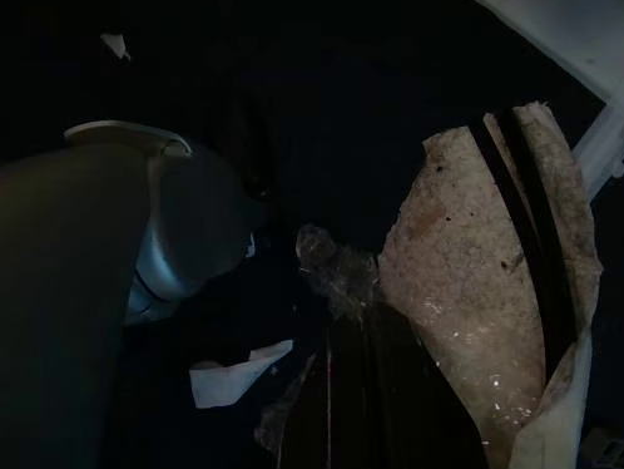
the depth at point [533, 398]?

8.6 centimetres

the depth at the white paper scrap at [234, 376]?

59.7 centimetres

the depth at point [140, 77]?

62.4 centimetres

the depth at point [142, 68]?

63.0 centimetres

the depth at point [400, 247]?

11.0 centimetres

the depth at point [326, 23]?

62.8 centimetres

